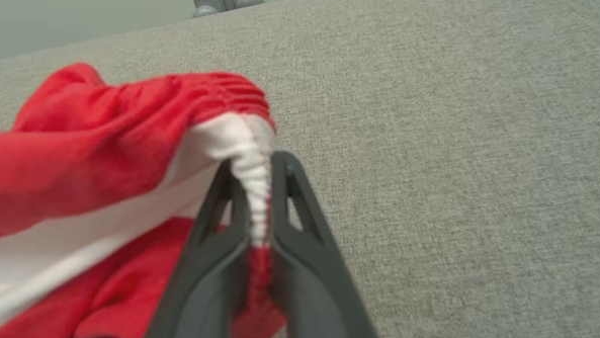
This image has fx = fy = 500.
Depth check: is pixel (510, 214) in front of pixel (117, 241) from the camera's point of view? No
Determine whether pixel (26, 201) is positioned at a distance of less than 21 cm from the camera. Yes
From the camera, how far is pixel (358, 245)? Pixel (358, 245) sits 18.1 cm from the camera.
